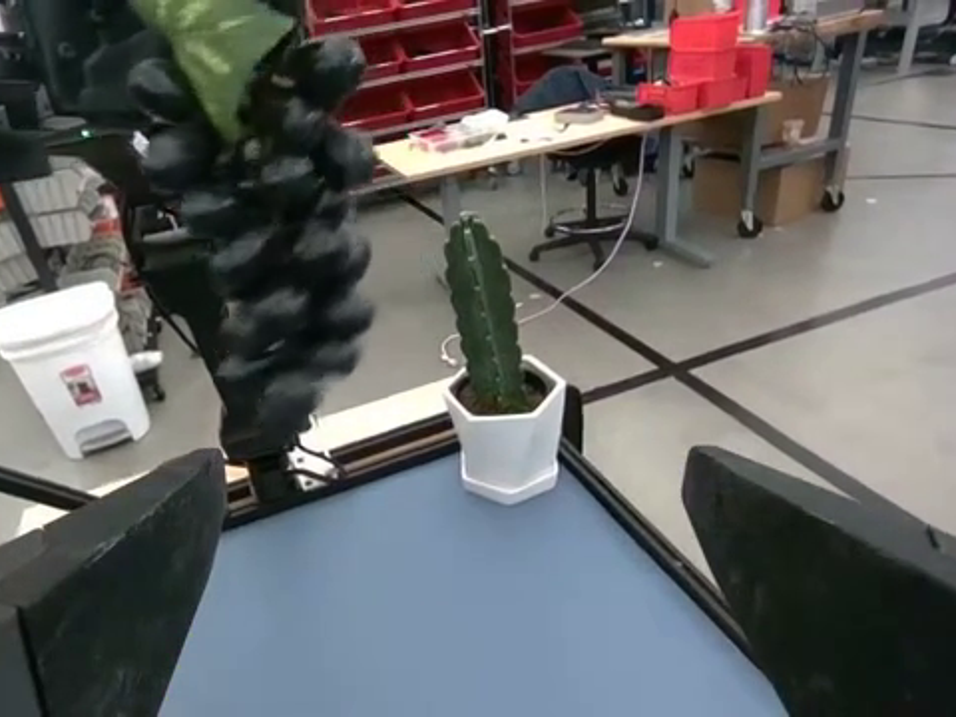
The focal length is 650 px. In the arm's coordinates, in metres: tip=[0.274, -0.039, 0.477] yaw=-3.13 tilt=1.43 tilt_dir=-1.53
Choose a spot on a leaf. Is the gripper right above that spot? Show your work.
Leaf: pixel (222, 32)
Spot straight below the gripper: below the picture
Gap right in the picture ~ -0.048 m
Gap up in the picture ~ 0.118 m
Picture right, in the arm's axes = (cos(yaw), sin(yaw)) = (cos(-3.13), sin(-3.13)) = (-1.000, -0.012)
Picture up, in the arm's axes = (-sin(yaw), cos(yaw)) = (0.012, -1.000)
Move = gap right * picture right + gap up * picture up = -0.048 * (-1.000, -0.012) + 0.118 * (0.012, -1.000) = (0.049, -0.117) m
New position = tip + move = (0.274, -0.039) + (0.049, -0.117) = (0.323, -0.156) m
Distance to move = sqrt(0.049**2 + (-0.117)**2) = 0.127 m
Lined up (within 0.02 m)? 0.127 >= 0.02, so no
